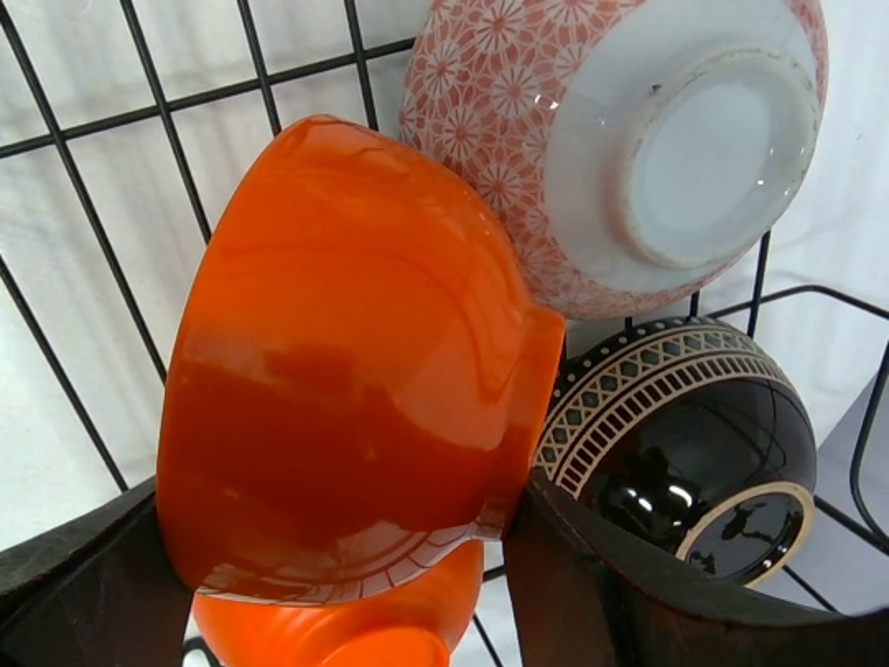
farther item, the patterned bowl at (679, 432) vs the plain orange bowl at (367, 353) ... the patterned bowl
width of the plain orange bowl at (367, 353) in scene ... 0.067 m
